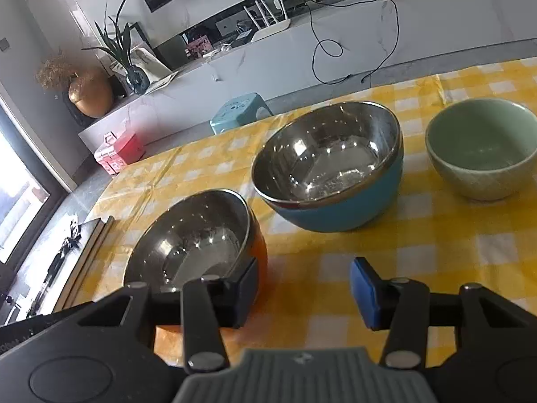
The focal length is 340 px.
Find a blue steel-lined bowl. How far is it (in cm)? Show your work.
Pixel: (329, 165)
Edge pixels: (251, 169), (403, 164)
Size in the image = sqrt((403 - 251)^2 + (169 - 164)^2) = 152 px
Physical size ≈ 12.4 cm
Distance from the camera = focal length * physical size / size in the image = 340 * 12.4 / 152 = 27.7 cm
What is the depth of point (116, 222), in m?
0.473
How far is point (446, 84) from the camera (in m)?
0.385
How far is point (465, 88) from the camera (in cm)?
36.4
